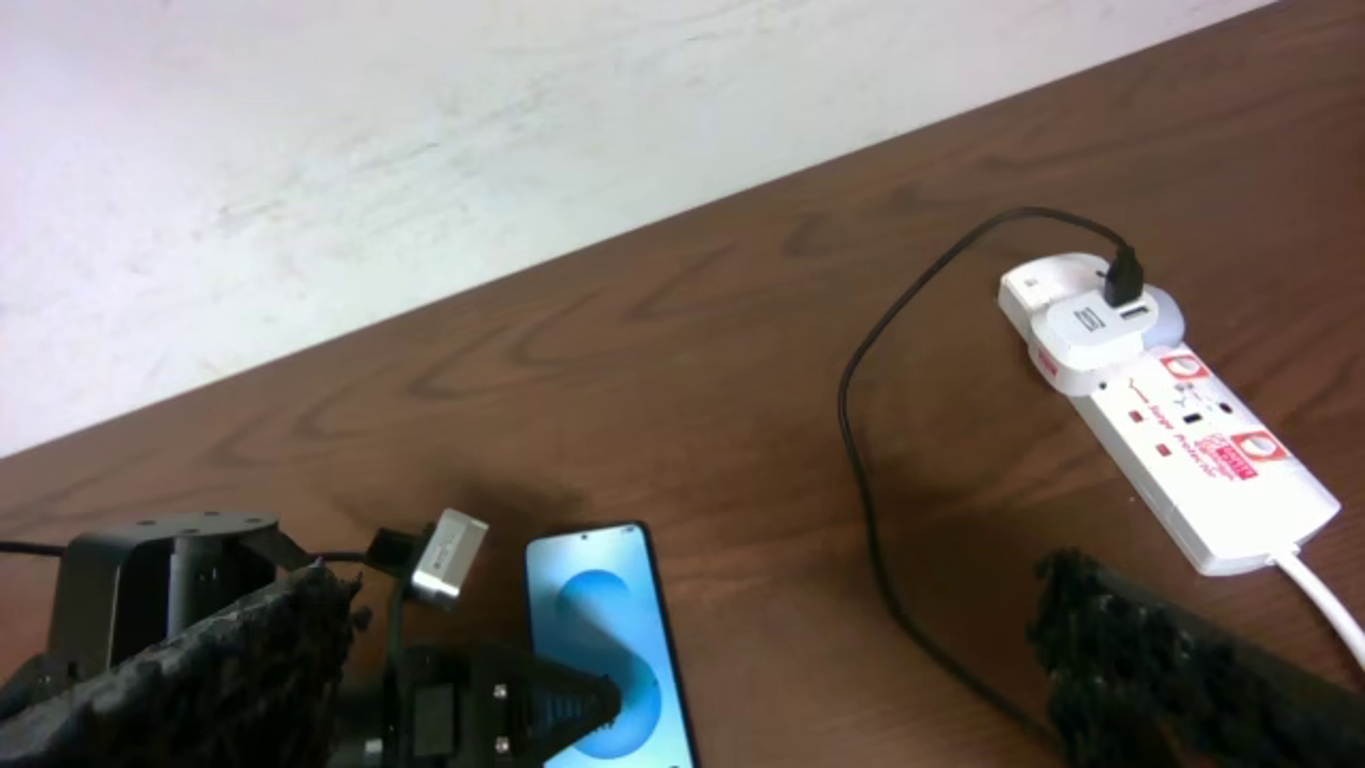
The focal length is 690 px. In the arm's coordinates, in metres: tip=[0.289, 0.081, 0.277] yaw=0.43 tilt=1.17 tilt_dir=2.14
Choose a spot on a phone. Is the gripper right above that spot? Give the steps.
Phone: pixel (600, 615)
Where the gripper would land: below the image
Gap right in the image ≈ -0.135 m
Gap up in the image ≈ 0.125 m
Image right, in the arm's axes = (cos(yaw), sin(yaw)) = (cos(0.43), sin(0.43)) = (0.909, 0.417)
Image up, in the arm's axes = (-sin(yaw), cos(yaw)) = (-0.417, 0.909)
Move = gap right * image right + gap up * image up = -0.135 * (0.909, 0.417) + 0.125 * (-0.417, 0.909) = (-0.175, 0.057) m
New position = tip + move = (0.289, 0.081) + (-0.175, 0.057) = (0.114, 0.138) m
Length of the move = sqrt((-0.175)^2 + 0.057^2) = 0.184 m
Lined up (within 0.02 m)? 0.184 >= 0.02, so no
